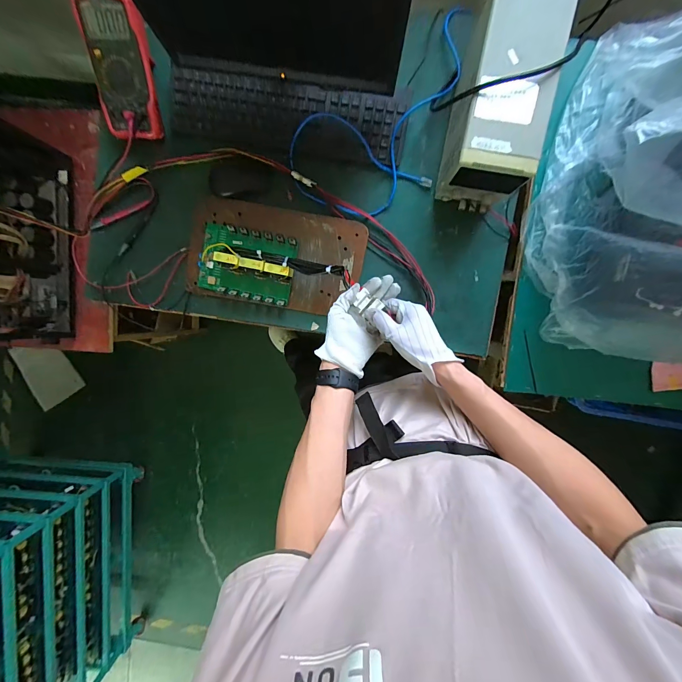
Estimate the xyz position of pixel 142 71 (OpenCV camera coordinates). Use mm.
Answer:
(-343, -467, 550)

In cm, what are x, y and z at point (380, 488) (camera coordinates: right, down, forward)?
(4.7, 17.3, 37.3)

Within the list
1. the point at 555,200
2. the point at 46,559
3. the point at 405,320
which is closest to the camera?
the point at 405,320

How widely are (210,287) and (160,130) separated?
306 millimetres

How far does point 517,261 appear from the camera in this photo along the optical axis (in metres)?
0.589

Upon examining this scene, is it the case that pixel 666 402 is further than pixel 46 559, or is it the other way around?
pixel 46 559

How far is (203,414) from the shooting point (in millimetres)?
1494

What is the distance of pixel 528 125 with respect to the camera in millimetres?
436

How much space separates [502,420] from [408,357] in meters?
0.135

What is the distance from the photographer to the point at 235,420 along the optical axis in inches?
59.17

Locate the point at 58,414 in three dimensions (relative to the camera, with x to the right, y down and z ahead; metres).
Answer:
(-1.311, 0.343, 1.473)

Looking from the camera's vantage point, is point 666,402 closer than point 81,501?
Yes

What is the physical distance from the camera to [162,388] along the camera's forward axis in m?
1.495

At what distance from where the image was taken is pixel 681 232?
1.242 ft

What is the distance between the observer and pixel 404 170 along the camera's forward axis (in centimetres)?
59.9

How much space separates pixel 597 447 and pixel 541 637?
1.832 m

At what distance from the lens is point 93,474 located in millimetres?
1312

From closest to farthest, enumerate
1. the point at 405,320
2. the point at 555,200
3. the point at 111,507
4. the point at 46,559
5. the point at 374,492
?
1. the point at 374,492
2. the point at 405,320
3. the point at 555,200
4. the point at 46,559
5. the point at 111,507

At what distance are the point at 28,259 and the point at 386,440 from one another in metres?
0.908

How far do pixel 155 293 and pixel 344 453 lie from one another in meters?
0.503

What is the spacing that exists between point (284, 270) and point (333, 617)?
0.476 metres

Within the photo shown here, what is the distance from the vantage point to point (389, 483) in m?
0.372

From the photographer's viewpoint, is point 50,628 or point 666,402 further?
point 50,628
